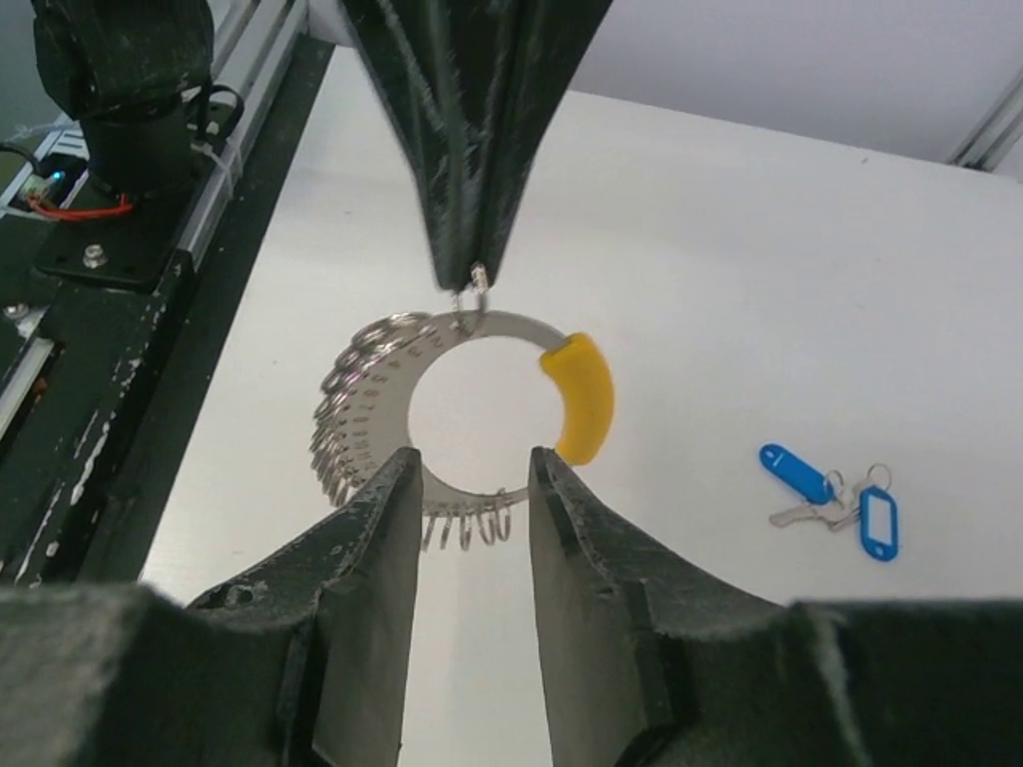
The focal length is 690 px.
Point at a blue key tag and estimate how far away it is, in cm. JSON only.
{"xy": [803, 478], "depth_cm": 41.1}
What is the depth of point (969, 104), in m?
0.709
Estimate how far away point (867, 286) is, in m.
0.544
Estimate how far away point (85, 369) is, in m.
0.375
